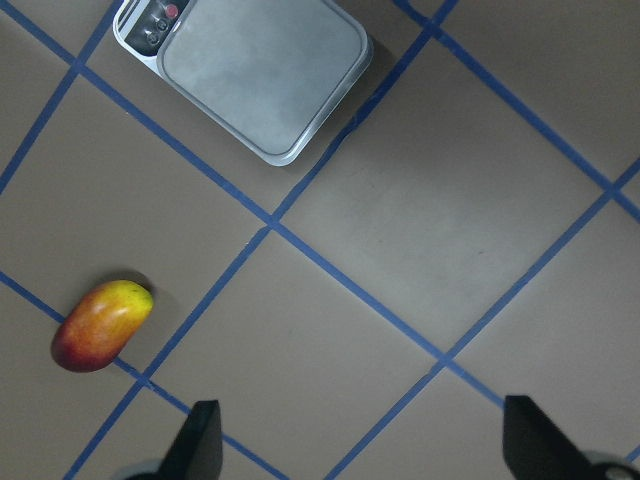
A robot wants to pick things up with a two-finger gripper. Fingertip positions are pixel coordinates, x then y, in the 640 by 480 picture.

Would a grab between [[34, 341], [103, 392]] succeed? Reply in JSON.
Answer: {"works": false, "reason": "misses"}

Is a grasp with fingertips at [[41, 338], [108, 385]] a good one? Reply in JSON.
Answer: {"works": false, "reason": "off_balance"}

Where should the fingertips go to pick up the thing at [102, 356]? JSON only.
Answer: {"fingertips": [[73, 296], [139, 346]]}

